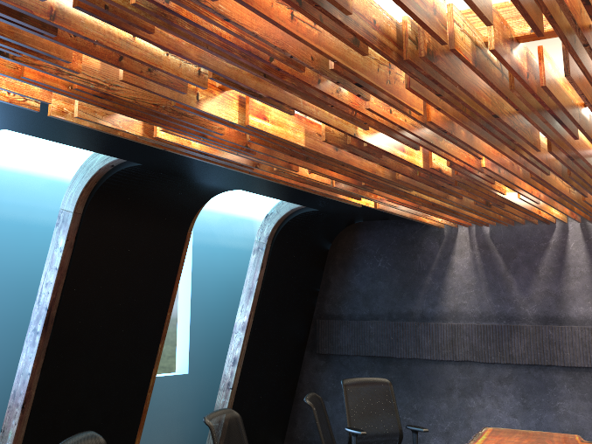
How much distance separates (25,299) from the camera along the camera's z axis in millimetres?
7635

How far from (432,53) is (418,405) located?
747cm

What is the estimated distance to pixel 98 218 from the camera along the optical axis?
6863 millimetres

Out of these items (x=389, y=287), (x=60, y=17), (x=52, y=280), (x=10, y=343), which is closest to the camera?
(x=60, y=17)

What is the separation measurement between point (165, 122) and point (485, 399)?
21.8 ft

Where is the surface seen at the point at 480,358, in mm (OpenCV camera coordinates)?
(2221, 1629, 9792)

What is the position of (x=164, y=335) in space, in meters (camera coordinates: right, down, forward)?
(-1.37, 1.17, 8.15)

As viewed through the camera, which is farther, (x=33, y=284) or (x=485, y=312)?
(x=485, y=312)

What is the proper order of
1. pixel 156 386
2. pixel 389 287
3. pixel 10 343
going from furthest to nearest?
pixel 389 287
pixel 156 386
pixel 10 343

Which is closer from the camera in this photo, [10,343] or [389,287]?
[10,343]

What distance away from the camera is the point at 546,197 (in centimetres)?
773

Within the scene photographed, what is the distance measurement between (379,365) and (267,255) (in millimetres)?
2202

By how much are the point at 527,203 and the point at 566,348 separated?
2462 mm

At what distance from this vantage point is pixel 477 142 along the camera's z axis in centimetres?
519

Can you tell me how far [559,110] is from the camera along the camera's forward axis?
4347 millimetres

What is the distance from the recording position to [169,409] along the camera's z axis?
9594 millimetres

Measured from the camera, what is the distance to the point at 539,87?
12.8 ft

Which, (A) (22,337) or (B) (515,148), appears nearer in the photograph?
(B) (515,148)

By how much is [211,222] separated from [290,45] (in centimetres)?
744

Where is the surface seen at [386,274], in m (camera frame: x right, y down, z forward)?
(1.19, 0.68, 10.50)

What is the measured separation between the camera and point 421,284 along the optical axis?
10250 mm

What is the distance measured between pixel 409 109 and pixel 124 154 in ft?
8.90

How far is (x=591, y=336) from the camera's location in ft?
30.3
